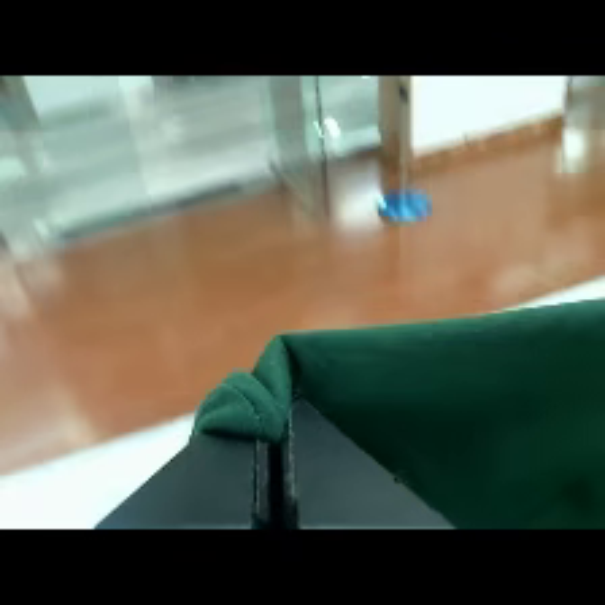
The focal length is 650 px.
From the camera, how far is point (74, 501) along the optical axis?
2.842 ft

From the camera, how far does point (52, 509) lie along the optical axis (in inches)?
33.78

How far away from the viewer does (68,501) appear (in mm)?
867

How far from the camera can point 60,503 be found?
0.864 meters
